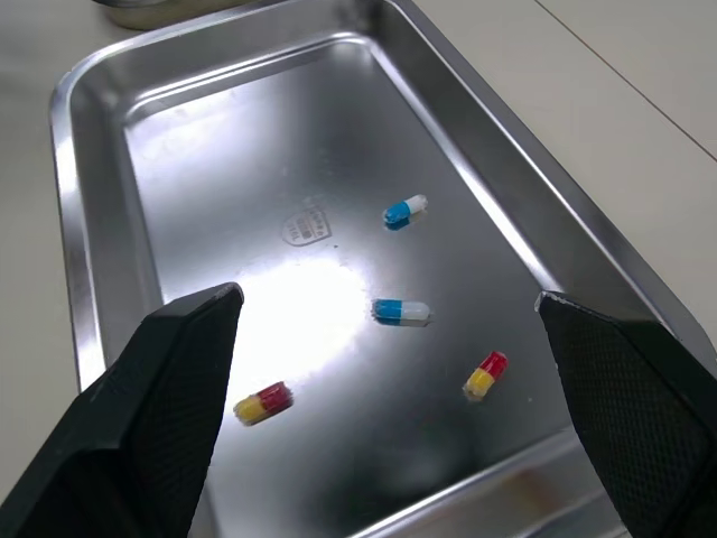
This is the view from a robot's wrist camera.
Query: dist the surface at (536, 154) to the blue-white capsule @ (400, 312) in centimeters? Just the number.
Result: 9.9
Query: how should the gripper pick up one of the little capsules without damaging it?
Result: gently, with a light pinch
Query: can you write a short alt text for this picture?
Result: a robot gripper hovers over a shiny metal tray with a few small two-tone capsules in it.
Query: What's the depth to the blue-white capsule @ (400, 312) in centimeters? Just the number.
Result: 19.0
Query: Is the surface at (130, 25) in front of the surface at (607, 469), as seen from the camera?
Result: no
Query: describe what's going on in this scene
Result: a shallow metal tray sits on a light-coloured surface, with two blue and white capsules and two red and yellow ones scattered inside. two black gripper fingers reach in from the bottom corners, and a bright light reflects off the tray's bottom.
